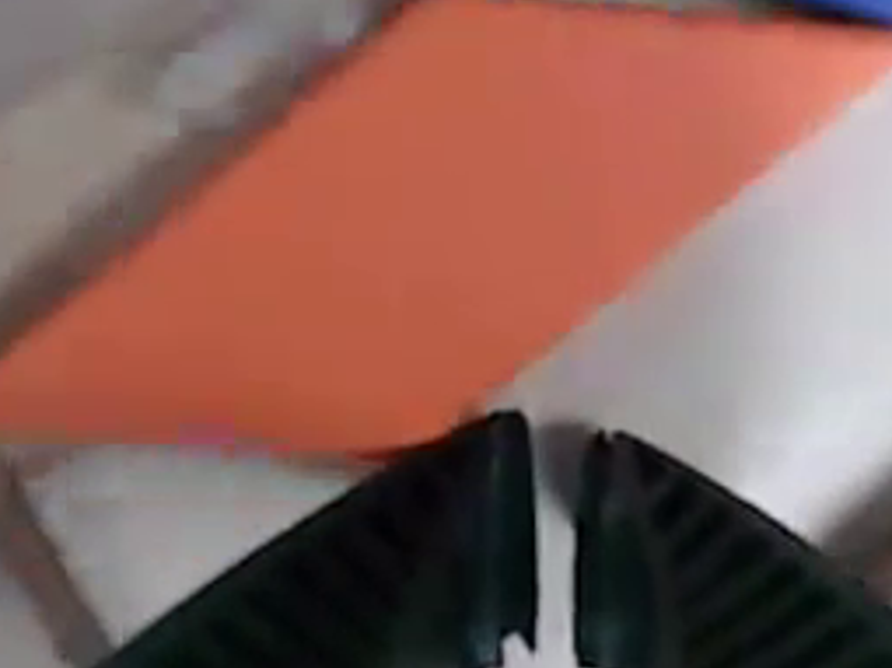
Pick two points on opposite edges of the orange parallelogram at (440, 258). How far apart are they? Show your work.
Physical size: about 2.6 cm
Opposite edges: (306, 87), (524, 365)
Apparent size = sqrt((524 - 306)^2 + (365 - 87)^2) = 353 px
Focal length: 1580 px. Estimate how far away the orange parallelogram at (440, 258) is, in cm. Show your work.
Depth = focal length * physical size / apparent size = 1580 * 2.6 / 353 = 11.6 cm
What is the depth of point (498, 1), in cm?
11.3
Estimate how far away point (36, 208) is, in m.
0.120
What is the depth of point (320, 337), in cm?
11.7
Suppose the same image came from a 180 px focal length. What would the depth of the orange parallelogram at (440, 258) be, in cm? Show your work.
Depth = focal length * physical size / apparent size = 180 * 2.6 / 353 = 1.3 cm
